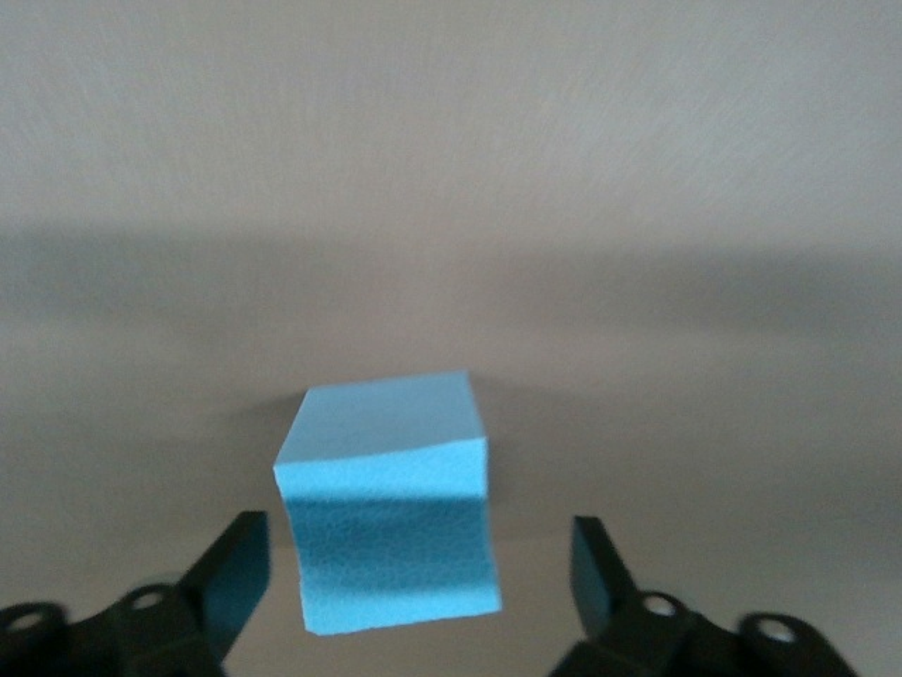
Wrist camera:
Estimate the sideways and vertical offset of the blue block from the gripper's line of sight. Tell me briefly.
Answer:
The move is 9 mm to the left and 31 mm up.
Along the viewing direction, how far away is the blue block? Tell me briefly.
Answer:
It's 145 mm away.
